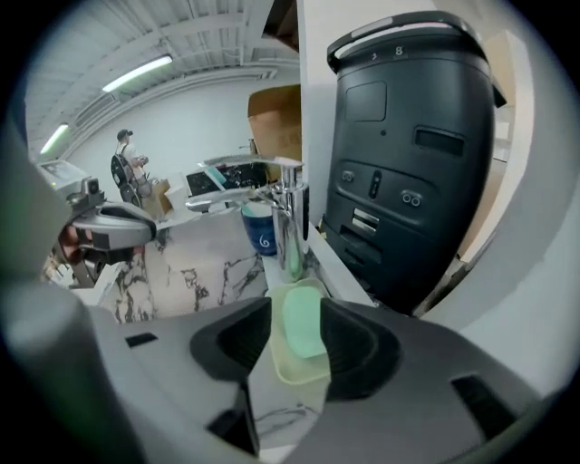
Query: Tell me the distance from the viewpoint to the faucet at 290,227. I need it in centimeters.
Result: ~15.3 cm
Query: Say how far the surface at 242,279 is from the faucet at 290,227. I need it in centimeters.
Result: ~29.0 cm
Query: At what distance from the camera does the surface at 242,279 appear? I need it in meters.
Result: ~0.361 m
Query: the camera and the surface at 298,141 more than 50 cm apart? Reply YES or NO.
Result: YES
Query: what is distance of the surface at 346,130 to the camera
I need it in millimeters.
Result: ~398 mm
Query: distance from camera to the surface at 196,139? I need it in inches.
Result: ~44.7 in
